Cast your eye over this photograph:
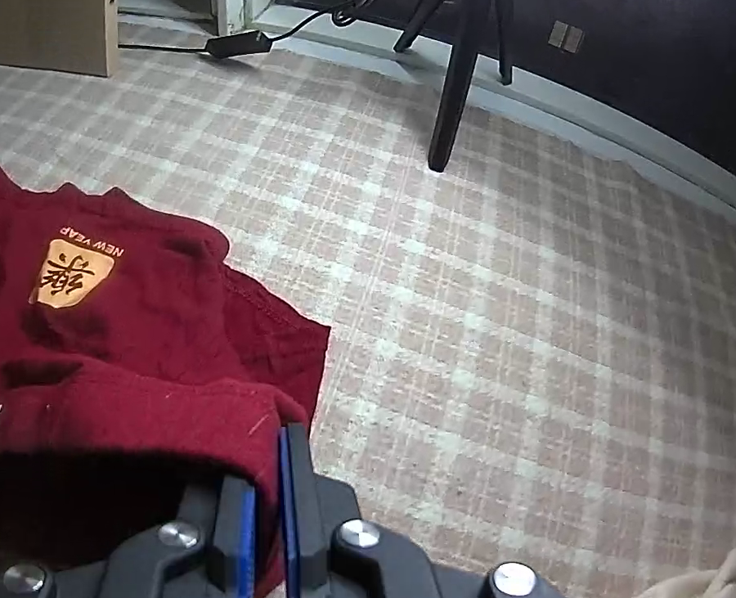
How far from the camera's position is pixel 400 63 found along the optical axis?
49.7cm

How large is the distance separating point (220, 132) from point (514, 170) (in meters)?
0.258

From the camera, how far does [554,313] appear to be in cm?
34.9

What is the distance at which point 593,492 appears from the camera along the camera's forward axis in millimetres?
280

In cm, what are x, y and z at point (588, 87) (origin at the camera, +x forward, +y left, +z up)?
(49.0, -25.5, 22.9)

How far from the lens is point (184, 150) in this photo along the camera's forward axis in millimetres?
379

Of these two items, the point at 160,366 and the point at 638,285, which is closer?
the point at 160,366

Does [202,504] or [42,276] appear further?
[42,276]

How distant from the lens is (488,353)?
322 millimetres

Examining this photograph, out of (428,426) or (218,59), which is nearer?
(428,426)

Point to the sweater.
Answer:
[69, 349]

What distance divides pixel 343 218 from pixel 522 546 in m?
0.249

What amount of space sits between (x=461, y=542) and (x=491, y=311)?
0.505 ft

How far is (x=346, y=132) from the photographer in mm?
416

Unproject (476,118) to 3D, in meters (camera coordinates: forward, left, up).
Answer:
(0.462, -0.110, 0.172)

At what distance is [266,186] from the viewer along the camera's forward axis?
367 millimetres

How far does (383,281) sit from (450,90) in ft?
0.548

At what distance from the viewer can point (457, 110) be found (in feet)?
1.250
